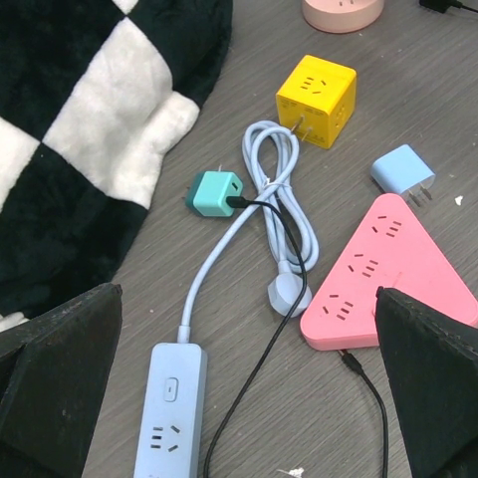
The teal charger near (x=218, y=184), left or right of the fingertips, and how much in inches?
1.3 inches to the left
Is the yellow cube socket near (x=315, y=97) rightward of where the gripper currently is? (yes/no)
yes
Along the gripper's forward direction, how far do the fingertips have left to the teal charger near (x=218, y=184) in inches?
8.9 inches
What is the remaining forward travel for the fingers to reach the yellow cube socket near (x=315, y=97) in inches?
11.2 inches
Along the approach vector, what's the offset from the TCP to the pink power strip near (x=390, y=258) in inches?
5.3 inches
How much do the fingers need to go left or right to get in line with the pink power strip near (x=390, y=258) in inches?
4.5 inches to the right
